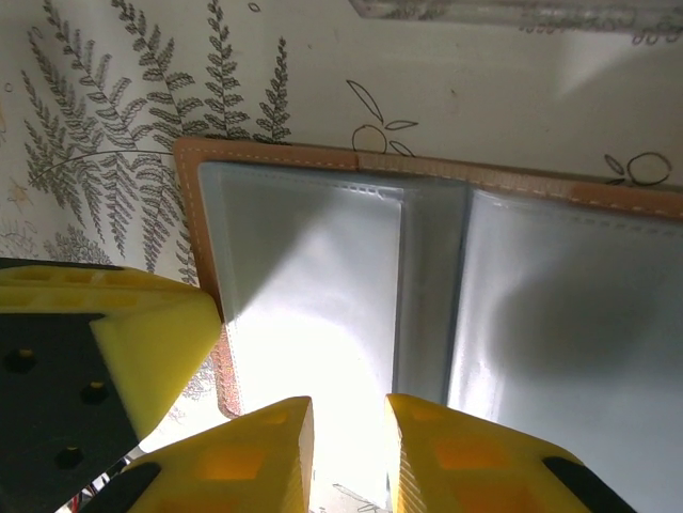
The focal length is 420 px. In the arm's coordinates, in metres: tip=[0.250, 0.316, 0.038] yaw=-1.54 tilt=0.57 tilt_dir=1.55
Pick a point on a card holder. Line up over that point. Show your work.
Card holder: at (310, 267)
Where the gripper would land: (378, 380)
Offset right in the image ≈ -0.019 m
Offset up in the image ≈ 0.027 m
Image right, in the arm's axes = (cos(yaw), sin(yaw)) = (cos(-1.54), sin(-1.54)) = (0.031, -1.000)
Image up, in the arm's axes = (-sin(yaw), cos(yaw)) = (1.000, 0.031)
Move = offset right × image right + offset up × image up = -0.019 × (0.031, -1.000) + 0.027 × (1.000, 0.031) = (0.026, 0.020) m
New position = tip + move = (0.250, 0.316) + (0.026, 0.020) = (0.276, 0.336) m
Distance to move = √(0.026² + 0.020²) = 0.033 m
Lined up already (within 0.02 m)? 0.033 ≥ 0.02, so no
